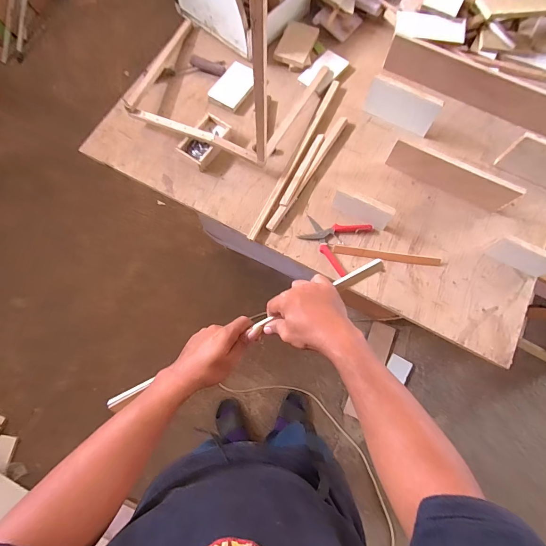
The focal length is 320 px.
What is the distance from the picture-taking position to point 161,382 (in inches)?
17.11

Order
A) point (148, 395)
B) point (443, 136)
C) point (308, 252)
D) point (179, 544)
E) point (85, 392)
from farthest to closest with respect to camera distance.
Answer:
point (85, 392)
point (443, 136)
point (308, 252)
point (148, 395)
point (179, 544)

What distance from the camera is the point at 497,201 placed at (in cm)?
77.9

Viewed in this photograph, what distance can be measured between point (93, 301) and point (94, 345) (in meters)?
0.199

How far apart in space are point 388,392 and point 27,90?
75.40 inches

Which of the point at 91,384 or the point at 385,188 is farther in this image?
the point at 91,384

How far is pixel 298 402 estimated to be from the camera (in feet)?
4.443

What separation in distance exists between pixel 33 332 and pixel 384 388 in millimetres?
1554

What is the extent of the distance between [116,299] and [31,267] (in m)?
0.407

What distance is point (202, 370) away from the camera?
0.449 metres

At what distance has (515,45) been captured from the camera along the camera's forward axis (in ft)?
2.996

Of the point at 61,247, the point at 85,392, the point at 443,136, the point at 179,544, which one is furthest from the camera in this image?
the point at 61,247

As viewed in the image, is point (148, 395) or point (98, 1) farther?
point (98, 1)

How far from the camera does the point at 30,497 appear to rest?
333 millimetres

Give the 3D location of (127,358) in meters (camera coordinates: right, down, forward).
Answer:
(-0.642, 0.375, 1.417)

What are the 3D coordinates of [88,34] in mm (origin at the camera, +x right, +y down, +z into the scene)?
(-1008, -1304, 1753)

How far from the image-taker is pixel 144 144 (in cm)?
86.1

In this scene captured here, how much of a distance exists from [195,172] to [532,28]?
107.5 cm

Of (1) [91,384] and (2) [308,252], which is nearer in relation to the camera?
(2) [308,252]

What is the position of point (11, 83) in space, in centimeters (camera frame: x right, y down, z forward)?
(-120.2, -87.2, 147.6)

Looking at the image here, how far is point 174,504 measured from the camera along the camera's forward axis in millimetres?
349

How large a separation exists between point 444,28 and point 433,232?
1.922 feet

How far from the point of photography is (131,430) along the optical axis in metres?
0.394
